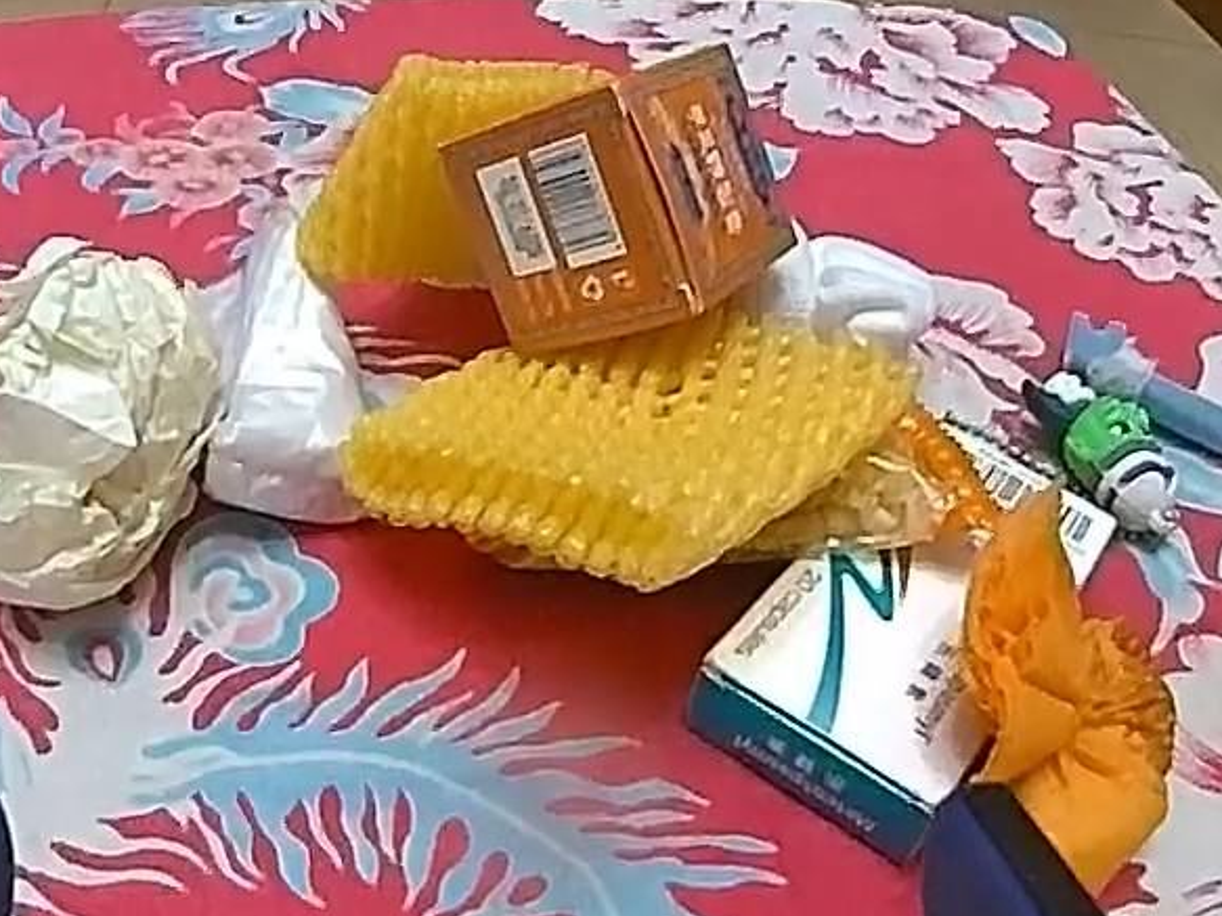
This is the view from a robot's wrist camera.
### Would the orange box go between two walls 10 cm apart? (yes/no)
Yes

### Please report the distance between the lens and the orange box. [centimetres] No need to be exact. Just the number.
22

